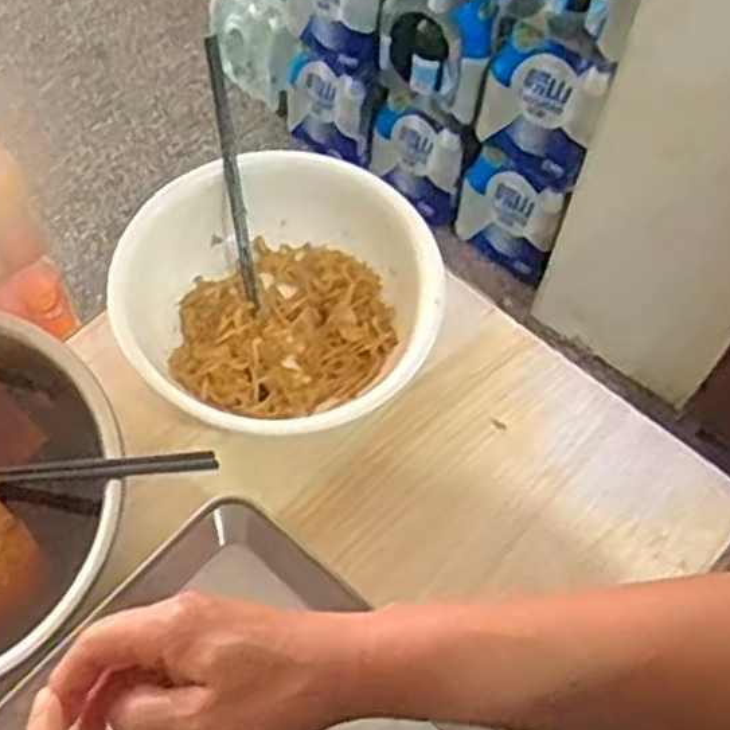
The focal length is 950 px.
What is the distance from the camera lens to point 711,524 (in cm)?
78.8

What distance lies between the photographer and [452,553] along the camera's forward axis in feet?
2.461

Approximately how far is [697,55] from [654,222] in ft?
1.019

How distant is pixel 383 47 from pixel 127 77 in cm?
70.8

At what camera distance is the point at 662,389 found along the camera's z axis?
5.533ft

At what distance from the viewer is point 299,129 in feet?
6.417

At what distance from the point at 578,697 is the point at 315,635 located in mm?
109

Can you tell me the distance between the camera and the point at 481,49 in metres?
1.500

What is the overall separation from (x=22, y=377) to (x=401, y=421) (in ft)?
1.002

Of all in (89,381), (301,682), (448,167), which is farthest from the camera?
(448,167)

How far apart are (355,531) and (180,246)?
27.7 centimetres

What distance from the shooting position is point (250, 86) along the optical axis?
2.015m

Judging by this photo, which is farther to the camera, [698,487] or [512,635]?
[698,487]

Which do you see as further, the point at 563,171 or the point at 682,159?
the point at 563,171

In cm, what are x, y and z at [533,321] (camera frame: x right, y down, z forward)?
(29.9, -8.0, 180.4)

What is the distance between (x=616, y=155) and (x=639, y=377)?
1.446 ft

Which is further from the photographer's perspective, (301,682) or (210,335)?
(210,335)

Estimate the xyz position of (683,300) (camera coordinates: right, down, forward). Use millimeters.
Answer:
(468, -98, 1508)

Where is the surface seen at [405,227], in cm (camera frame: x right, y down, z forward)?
(3.1, -11.4, 79.8)

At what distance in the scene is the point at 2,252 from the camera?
1158mm

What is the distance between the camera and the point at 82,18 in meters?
2.126

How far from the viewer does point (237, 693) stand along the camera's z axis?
39.1 centimetres

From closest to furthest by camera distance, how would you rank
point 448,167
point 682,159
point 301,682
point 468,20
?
1. point 301,682
2. point 682,159
3. point 468,20
4. point 448,167
